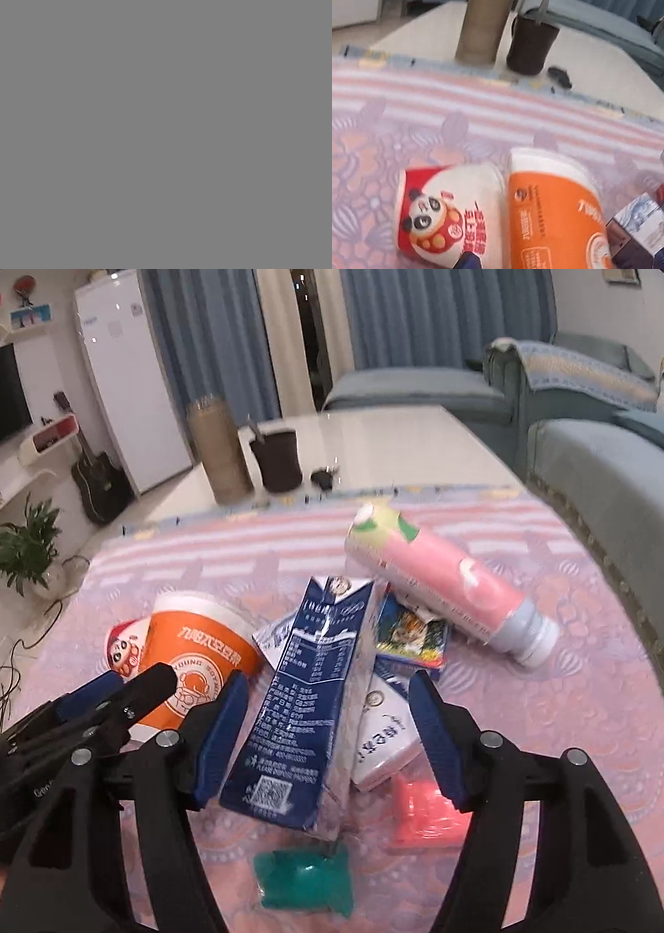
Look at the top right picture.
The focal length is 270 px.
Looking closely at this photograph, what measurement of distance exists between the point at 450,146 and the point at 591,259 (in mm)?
180

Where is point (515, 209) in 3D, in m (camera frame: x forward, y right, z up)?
(0.139, 0.009, -0.039)

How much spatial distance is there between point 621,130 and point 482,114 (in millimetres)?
199

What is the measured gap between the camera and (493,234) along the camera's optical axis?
14.7 cm

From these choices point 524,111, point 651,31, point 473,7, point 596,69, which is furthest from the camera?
point 651,31

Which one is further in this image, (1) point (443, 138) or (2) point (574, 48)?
(2) point (574, 48)

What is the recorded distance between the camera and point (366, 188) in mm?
200

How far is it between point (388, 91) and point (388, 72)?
56 mm

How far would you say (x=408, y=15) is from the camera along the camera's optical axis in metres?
2.082

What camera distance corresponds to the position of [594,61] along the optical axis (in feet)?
2.198

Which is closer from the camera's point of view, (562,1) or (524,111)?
(524,111)

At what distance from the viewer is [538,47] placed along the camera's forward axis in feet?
1.421

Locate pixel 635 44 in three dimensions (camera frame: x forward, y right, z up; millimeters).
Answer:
(1071, 592, 441)

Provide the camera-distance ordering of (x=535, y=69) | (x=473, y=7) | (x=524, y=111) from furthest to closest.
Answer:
(x=535, y=69) → (x=473, y=7) → (x=524, y=111)

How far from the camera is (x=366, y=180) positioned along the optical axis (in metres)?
0.206

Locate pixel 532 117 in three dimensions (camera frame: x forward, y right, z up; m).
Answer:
(0.334, 0.043, 0.022)

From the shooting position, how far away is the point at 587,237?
12.2 centimetres

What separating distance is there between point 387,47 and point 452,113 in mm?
261

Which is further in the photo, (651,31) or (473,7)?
(651,31)

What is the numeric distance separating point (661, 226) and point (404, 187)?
190 mm

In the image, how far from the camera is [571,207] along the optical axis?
134 mm

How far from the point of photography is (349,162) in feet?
0.716

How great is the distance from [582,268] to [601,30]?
116.0 centimetres
